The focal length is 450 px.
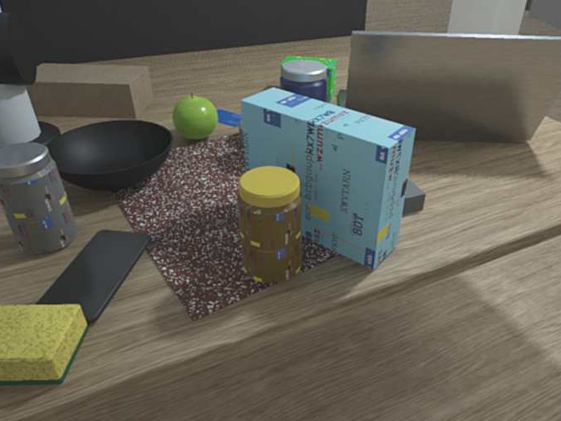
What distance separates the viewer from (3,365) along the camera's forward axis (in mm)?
408

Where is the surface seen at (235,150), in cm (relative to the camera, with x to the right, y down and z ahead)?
(-7.6, -10.3, 79.4)

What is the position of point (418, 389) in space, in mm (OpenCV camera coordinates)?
(332, 430, 1064)

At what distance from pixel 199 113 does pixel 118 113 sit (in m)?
0.22

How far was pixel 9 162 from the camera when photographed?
1.684 ft

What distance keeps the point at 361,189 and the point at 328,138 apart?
0.07m

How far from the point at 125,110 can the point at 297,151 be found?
517 millimetres

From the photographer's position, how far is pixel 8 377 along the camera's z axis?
418 millimetres

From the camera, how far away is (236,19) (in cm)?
131.1

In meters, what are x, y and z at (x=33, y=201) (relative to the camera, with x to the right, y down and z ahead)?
(-0.274, -0.010, 0.532)

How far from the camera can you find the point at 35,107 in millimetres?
924

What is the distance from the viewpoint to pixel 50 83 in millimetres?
893

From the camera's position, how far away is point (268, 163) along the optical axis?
56.8 centimetres

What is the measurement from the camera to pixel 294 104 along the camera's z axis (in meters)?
0.54

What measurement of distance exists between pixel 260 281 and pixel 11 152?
12.33 inches

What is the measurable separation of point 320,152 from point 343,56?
0.87 meters

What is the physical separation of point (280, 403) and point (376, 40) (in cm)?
81.2

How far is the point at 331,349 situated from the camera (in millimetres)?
1172
